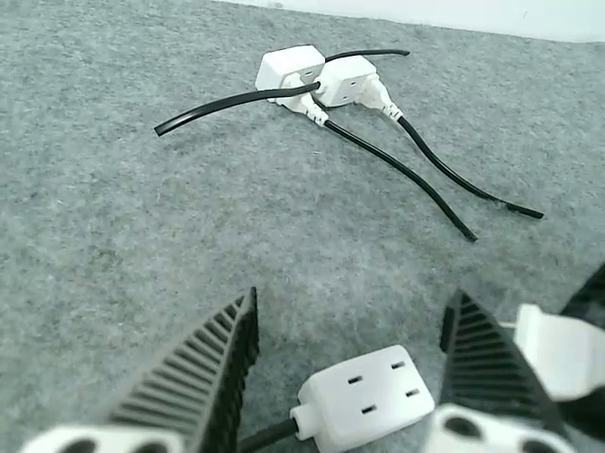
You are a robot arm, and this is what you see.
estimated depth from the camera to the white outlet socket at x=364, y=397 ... 16.9 cm.
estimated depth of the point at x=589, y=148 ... 40.2 cm.
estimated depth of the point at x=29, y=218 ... 20.1 cm.
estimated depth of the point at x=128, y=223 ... 21.4 cm.
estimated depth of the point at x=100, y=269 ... 19.4 cm.
